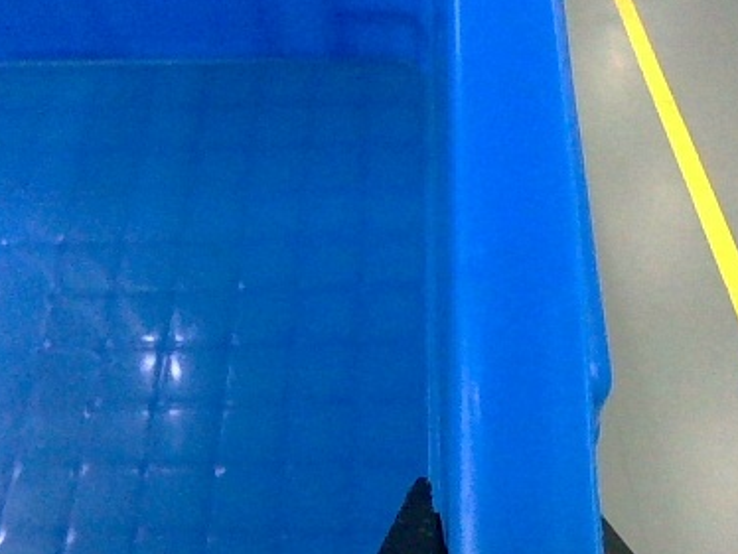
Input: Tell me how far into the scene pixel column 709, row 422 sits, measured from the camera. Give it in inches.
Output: The depth is 51.2 in.
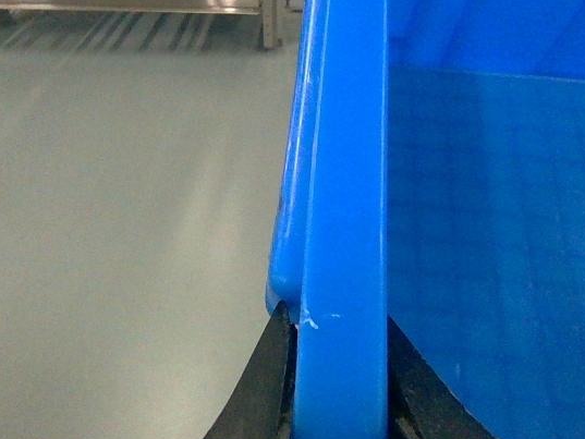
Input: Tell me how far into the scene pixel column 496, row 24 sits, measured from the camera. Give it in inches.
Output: The depth is 10.5 in.
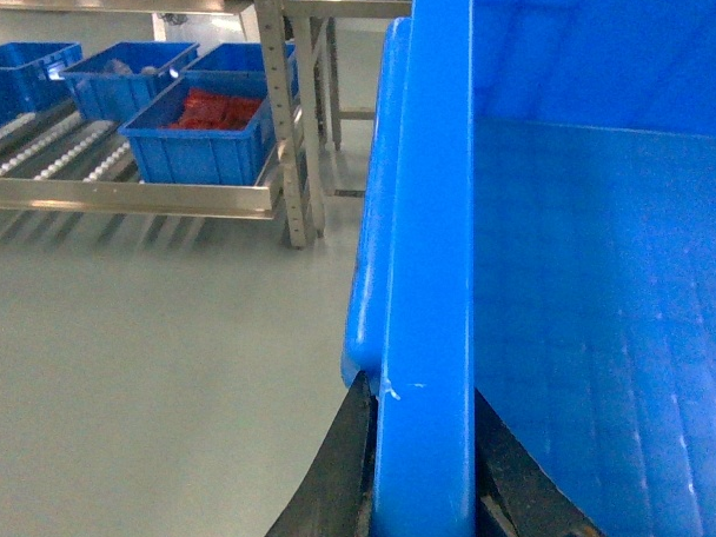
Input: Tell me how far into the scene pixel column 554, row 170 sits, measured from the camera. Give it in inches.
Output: The depth is 11.5 in.
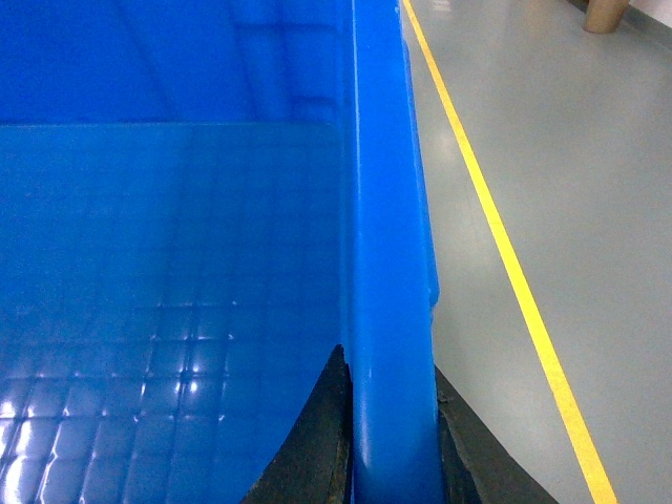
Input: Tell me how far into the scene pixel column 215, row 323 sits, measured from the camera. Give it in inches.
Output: The depth is 9.8 in.
